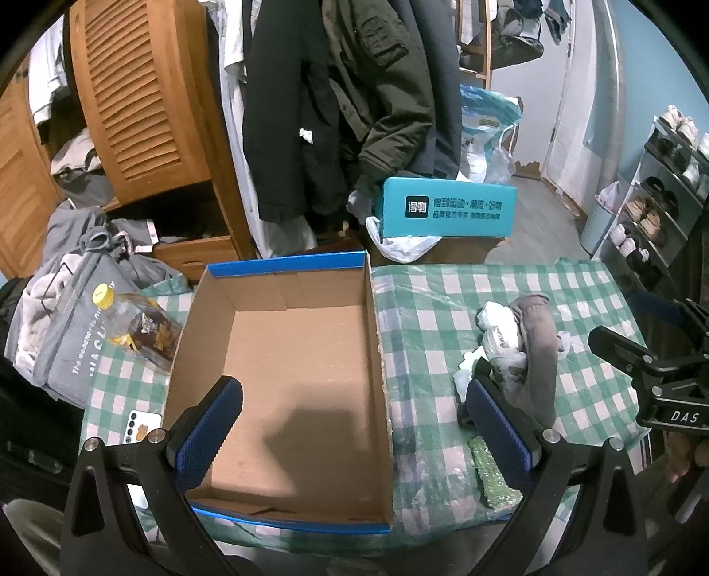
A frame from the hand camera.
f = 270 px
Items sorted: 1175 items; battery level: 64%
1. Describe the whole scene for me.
An open, empty cardboard box sits on a covered table in a cluttered room, with a pile of cloth and plastic items to its right and a bottle and phone to its left. Behind the table are hanging jackets, a wooden cabinet with slatted doors, a blue box and a shoe rack. Black gripper jaws reach in from the bottom of the view.
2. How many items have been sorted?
1175 items
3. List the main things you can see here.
Cardboard box, bottle, phone, clothes, blue box, wooden cabinet, shoes
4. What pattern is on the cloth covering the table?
It has a green and white checked pattern.
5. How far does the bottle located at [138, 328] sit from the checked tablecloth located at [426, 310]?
0.409 m
